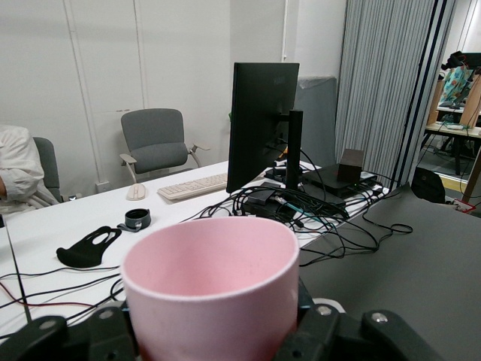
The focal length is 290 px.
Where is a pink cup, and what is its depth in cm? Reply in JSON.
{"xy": [211, 279], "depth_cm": 15.0}
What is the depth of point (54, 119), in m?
1.83
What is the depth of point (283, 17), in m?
2.03
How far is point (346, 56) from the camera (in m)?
2.30
